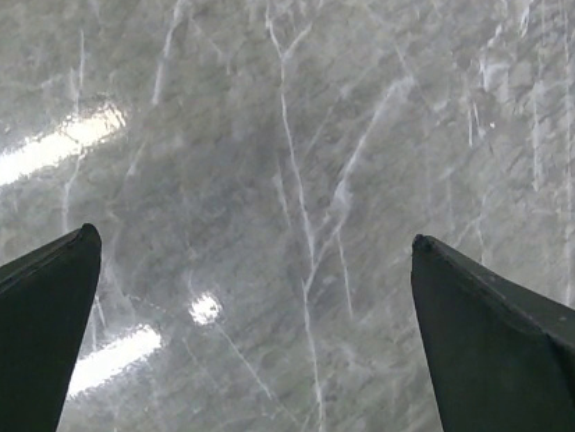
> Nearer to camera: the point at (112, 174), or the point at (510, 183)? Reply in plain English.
The point at (112, 174) is closer to the camera.
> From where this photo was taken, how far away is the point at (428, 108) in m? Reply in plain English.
Approximately 0.364 metres.
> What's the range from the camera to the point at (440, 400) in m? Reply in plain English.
It's 0.125 metres away.
